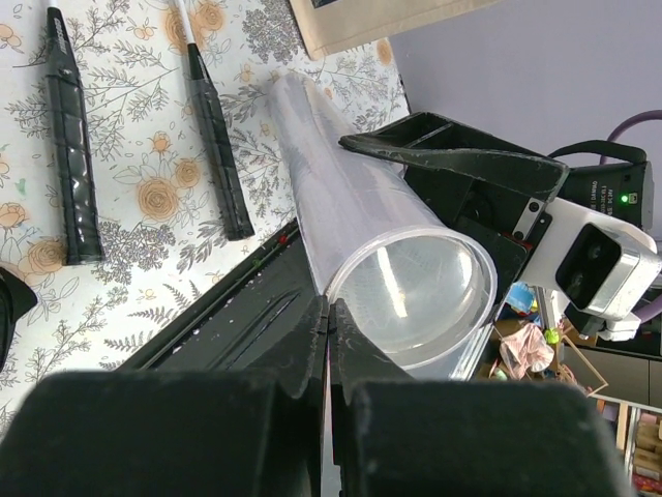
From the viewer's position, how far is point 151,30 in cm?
37.9

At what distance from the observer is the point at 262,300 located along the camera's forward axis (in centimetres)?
48.7

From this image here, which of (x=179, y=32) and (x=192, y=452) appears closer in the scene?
(x=192, y=452)

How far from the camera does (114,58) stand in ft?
1.17

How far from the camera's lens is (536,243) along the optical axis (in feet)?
0.83

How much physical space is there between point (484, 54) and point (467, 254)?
62.5 cm

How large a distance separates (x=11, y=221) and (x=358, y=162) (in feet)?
0.90

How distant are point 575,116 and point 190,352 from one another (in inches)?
26.34

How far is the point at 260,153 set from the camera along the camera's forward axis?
47.9 cm

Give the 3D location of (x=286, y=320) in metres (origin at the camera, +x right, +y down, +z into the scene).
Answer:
(-0.059, 0.087, 0.514)

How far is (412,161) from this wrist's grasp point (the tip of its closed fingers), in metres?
0.12

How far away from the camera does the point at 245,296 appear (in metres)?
0.47

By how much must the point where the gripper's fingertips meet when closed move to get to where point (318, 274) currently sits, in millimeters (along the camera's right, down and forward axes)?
(-4, -11, 5)

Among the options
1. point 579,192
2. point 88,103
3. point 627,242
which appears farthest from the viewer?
point 88,103

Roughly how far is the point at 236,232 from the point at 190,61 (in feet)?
0.58

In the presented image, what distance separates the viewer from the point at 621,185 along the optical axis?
0.27 m

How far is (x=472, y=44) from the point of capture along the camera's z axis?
656 millimetres

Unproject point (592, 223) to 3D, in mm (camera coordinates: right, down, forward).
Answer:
(149, -17, 230)

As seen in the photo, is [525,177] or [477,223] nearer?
[525,177]

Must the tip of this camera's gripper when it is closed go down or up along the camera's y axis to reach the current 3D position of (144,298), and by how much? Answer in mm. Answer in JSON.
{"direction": "down", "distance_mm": 25}

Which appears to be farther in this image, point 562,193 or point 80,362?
point 80,362

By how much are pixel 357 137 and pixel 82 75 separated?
26.4 centimetres

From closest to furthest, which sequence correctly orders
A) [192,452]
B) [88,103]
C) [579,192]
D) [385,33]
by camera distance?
[192,452] → [579,192] → [88,103] → [385,33]

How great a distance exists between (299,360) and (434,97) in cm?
75.8

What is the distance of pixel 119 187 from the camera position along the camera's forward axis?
0.36 meters

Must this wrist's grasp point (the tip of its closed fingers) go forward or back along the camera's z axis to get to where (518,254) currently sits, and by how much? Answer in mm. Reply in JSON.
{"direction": "forward", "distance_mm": 99}

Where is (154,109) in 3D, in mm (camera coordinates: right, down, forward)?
(-170, -137, 383)
